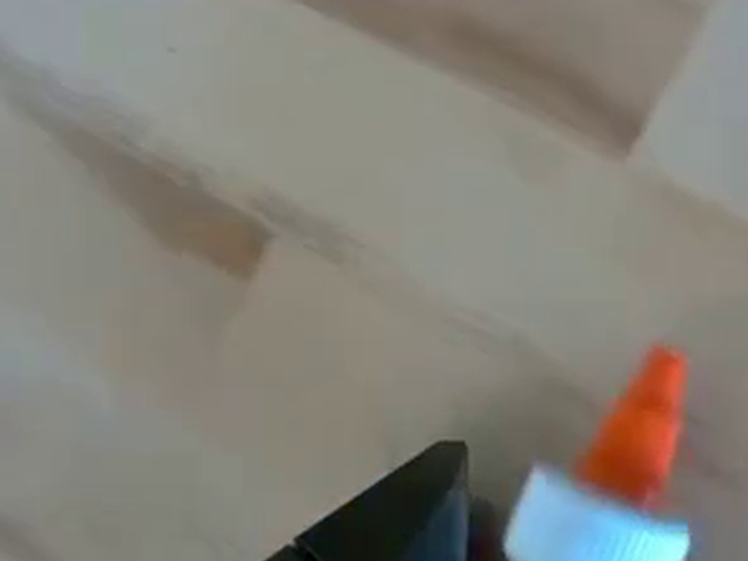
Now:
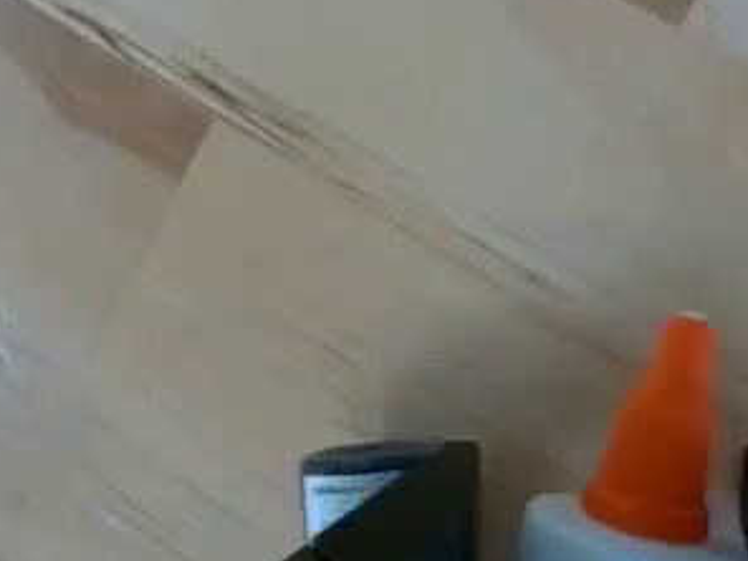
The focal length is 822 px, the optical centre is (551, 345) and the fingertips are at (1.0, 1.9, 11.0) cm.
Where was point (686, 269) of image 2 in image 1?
[638, 337]
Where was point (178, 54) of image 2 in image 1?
[244, 188]
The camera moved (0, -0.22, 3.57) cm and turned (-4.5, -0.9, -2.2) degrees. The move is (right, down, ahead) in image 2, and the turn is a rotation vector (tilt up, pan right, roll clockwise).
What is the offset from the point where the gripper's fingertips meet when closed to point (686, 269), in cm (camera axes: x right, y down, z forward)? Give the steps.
Match in image 1: (638, 337)
Lens distortion: small
With the camera's turn undone = (638, 337) rotated by (4.5, 0.9, 2.2) degrees = (653, 276)
Parallax in x = 653 − 686 = -33 px
Pixels from centre = 653 − 551 = 102 px
Depth = (focal length × move right − pixels from centre × move ahead) ÷ parallax = (822 × 0 − 102 × 3.57) ÷ (-33) = (0 − 364.14) ÷ (-33) = -364.14 ÷ (-33) = 11.0 cm
Right of the camera = (x − centre x) × depth ÷ focal length = (686 − 551) × 11.0 ÷ 822 = 1.8 cm
Down from the camera = (y − centre y) × depth ÷ focal length = (269 − 345) × 11.0 ÷ 822 = -1.0 cm
From the fingertips = (right, down, depth) − fingertips = (1.8, -1.0, 11.0) − (1.0, 1.9, 11.0) = (0.8, -2.9, 0.0) cm
Would closing now pinch that exact spot? no
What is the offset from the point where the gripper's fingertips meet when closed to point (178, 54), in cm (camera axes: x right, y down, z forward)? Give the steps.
Match in image 1: (244, 188)
Lens distortion: small
With the camera's turn undone = (244, 188) rotated by (4.5, 0.9, 2.2) degrees = (261, 109)
Parallax in x = 261 − 178 = 83 px
Pixels from centre = 261 − 551 = -290 px
Depth = (focal length × move right − pixels from centre × move ahead) ÷ parallax = (822 × 0 − (-290) × 3.57) ÷ 83 = (0 − (-1035.3)) ÷ 83 = 1035.3 ÷ 83 = 12.5 cm
Right of the camera = (x − centre x) × depth ÷ focal length = (178 − 551) × 12.5 ÷ 822 = -5.7 cm
Down from the camera = (y − centre y) × depth ÷ focal length = (54 − 345) × 12.5 ÷ 822 = -4.4 cm
From the fingertips = (right, down, depth) − fingertips = (-5.7, -4.4, 12.5) − (1.0, 1.9, 11.0) = (-6.7, -6.3, 1.5) cm
Would closing now pinch that exact spot? no
